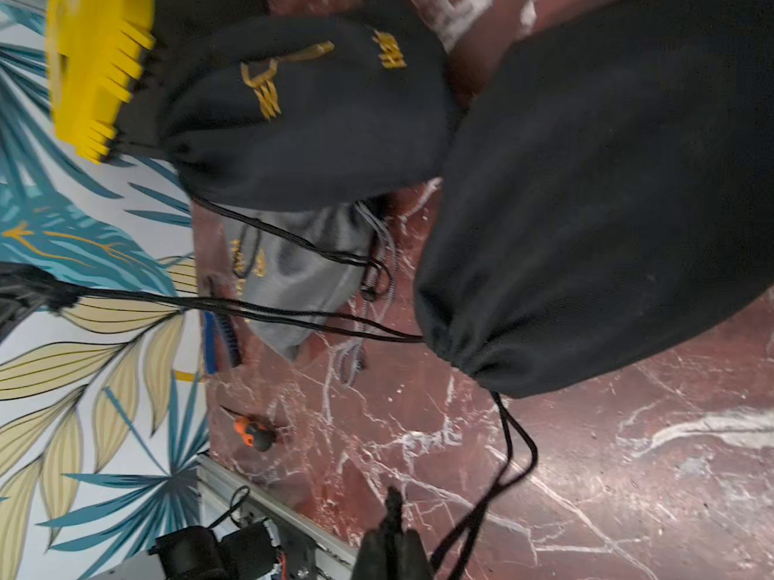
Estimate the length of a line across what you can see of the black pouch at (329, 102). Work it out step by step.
Physical size: about 19.8 cm
Edges: (167, 156), (445, 64)
Apparent size = sqrt((445 - 167)^2 + (156 - 64)^2) = 293 px
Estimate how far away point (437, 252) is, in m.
0.234
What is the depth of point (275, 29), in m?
0.274
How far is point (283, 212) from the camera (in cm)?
29.8
